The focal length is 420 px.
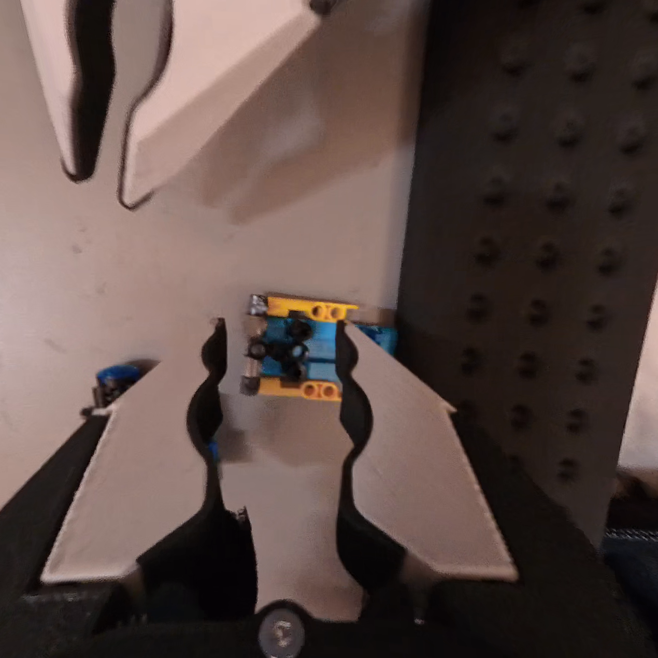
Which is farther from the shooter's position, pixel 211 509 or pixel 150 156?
pixel 150 156

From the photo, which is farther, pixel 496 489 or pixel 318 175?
pixel 318 175

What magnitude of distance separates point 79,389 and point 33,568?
0.120 metres

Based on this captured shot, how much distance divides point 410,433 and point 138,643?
61mm

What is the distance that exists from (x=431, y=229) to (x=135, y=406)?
0.420 ft

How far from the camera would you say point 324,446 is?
0.185m

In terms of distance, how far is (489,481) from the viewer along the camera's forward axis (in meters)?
0.078

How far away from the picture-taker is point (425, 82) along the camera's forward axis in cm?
17.5

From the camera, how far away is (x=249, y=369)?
0.519 ft

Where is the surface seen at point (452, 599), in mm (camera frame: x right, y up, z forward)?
(18, -40, 60)

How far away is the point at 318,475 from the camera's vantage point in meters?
0.185

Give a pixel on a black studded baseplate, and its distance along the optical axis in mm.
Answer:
(544,190), 168 mm

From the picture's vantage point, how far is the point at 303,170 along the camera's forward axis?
0.566 ft

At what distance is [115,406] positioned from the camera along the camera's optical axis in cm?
8.9

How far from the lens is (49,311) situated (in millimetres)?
155

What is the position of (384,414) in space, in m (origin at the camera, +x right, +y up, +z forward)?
(0.012, -0.020, 0.093)

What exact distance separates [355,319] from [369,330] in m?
0.010

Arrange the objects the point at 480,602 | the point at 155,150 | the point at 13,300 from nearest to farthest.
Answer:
the point at 480,602, the point at 155,150, the point at 13,300
